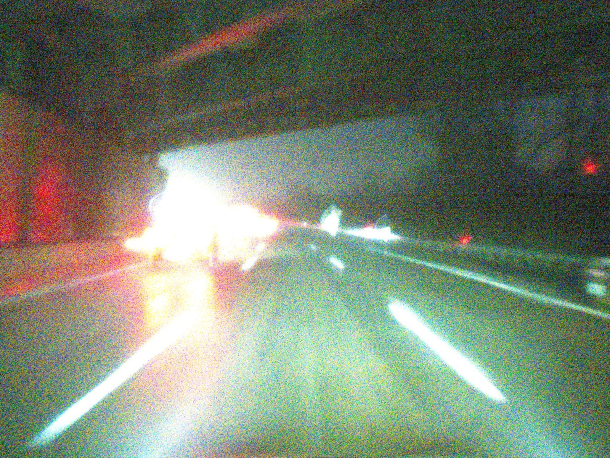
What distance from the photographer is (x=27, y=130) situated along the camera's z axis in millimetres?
17245

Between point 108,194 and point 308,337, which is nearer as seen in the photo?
point 308,337

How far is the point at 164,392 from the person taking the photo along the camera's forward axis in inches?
221

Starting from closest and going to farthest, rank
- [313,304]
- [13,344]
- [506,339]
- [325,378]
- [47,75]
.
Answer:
[325,378]
[13,344]
[506,339]
[313,304]
[47,75]

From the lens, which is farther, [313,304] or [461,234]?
[461,234]

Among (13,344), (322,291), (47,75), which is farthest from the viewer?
(47,75)

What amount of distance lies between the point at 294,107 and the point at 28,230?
964 centimetres

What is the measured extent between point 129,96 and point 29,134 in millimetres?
11780

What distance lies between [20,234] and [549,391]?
1491 centimetres

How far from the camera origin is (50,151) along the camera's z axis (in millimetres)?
18426

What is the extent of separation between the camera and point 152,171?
105 feet

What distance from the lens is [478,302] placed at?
1216 cm

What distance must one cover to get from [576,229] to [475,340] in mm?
31022

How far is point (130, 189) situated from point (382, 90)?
14104 millimetres

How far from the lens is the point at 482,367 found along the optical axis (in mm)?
6529

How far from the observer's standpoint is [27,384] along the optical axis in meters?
5.89

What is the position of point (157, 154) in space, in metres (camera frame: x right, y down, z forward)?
(-8.31, -4.00, 35.02)

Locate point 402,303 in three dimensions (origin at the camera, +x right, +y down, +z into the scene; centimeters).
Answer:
(185, 136, 1166)

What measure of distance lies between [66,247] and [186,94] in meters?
7.72

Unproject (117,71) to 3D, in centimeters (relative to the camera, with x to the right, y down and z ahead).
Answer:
(-592, -475, 1971)

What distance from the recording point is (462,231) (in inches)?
2026

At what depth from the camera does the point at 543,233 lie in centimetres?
3723

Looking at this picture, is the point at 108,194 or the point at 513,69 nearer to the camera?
the point at 513,69
